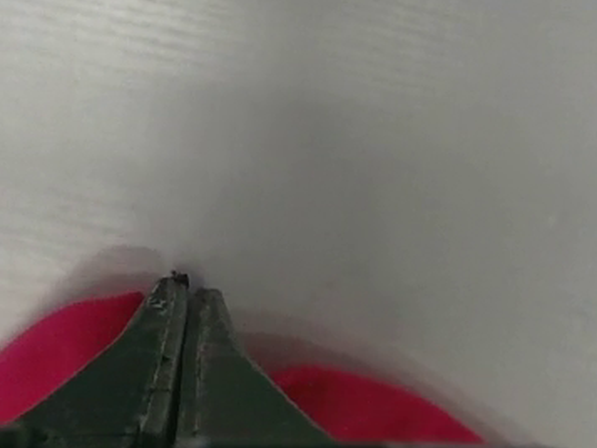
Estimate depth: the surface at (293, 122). 13.9 cm
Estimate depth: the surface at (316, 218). 14.6 cm
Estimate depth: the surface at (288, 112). 13.9 cm
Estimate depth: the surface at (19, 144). 13.9 cm
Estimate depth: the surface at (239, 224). 14.5 cm
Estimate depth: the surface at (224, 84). 13.7 cm
